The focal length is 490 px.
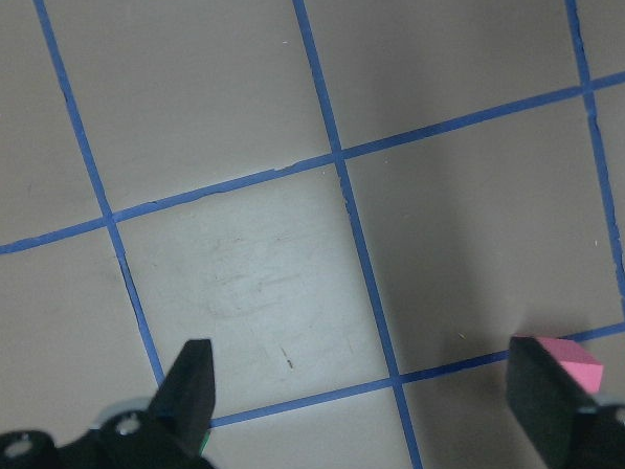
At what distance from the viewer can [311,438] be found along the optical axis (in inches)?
20.39

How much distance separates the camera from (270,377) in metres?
0.510

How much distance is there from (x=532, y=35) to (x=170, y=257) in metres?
0.405

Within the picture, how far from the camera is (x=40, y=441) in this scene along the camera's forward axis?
9.6 centimetres

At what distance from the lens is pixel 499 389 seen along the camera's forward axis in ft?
1.626

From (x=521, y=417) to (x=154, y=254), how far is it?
426 millimetres

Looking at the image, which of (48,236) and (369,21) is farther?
(48,236)

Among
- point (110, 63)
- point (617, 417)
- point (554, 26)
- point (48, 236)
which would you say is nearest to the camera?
point (617, 417)

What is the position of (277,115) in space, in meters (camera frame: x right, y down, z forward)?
(-0.033, -0.114, 0.468)

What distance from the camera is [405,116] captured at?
46.1cm

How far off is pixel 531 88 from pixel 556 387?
1.327 feet

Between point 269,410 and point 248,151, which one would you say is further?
point 269,410

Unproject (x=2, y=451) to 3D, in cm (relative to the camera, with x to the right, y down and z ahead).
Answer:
(-5.7, 4.0, 9.2)

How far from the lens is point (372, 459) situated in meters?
0.517

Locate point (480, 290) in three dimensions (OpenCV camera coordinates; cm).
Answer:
(16.6, 5.5, 48.1)

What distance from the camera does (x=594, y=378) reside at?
0.424 m

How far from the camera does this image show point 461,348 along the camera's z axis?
0.491 meters

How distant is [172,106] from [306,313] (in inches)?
9.52

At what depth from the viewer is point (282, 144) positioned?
47.3cm

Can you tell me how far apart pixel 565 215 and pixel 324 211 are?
0.763 ft

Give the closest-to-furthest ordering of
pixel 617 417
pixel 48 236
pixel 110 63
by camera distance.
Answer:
1. pixel 617 417
2. pixel 110 63
3. pixel 48 236

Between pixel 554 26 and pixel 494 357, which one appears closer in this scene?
pixel 554 26

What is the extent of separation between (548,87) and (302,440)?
1.403 feet
